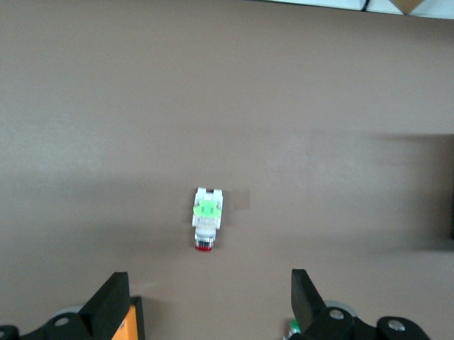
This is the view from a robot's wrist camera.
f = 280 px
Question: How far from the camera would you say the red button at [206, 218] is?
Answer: 0.361 m.

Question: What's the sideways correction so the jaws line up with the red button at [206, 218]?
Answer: Left by 0.019 m.

